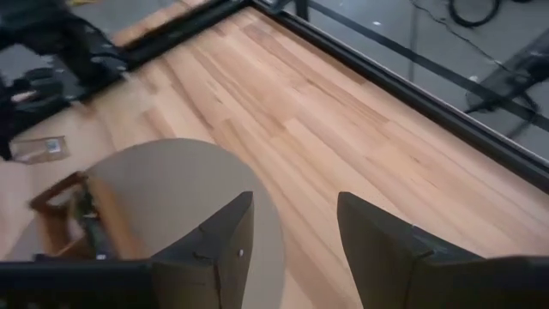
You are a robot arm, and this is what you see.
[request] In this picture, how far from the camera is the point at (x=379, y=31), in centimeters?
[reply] 184.5 cm
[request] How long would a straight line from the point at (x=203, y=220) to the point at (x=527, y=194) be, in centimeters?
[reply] 38.1 cm
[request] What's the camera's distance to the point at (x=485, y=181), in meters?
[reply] 0.325 m
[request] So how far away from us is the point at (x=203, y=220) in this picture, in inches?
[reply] 14.1 in
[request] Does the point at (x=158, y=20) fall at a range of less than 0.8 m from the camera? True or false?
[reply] true
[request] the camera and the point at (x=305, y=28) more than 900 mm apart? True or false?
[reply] false
